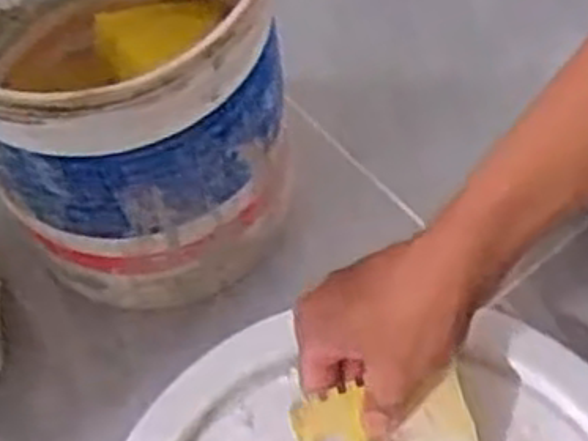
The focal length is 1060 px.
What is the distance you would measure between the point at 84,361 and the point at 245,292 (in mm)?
101

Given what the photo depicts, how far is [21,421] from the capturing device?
0.599 meters

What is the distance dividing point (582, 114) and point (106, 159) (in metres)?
0.214

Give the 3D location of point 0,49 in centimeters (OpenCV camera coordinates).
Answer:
(-16.7, -9.7, 60.9)

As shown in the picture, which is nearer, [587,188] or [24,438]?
[587,188]

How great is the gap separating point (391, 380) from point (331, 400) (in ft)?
0.204

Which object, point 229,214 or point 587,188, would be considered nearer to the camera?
point 587,188

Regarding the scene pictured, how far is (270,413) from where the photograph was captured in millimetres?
571

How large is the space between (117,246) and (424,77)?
26.4 centimetres

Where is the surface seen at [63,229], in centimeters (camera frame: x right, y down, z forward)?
(-11.8, 0.4, 54.7)

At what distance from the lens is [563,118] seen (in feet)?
1.354

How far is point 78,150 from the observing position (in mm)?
472

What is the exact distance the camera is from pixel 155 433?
1.853 feet

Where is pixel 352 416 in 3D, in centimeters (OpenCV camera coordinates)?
(3.0, 9.9, 53.5)

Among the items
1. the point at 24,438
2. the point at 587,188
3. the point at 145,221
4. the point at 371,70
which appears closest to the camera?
the point at 587,188

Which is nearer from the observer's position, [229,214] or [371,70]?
[229,214]

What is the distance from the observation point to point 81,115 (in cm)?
44.8

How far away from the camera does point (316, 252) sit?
72.8cm

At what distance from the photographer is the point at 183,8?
0.611m

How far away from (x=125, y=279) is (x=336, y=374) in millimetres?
136

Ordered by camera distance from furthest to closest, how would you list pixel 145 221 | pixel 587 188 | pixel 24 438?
1. pixel 24 438
2. pixel 145 221
3. pixel 587 188

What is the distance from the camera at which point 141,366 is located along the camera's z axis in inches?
24.08

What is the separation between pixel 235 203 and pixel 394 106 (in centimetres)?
17.8
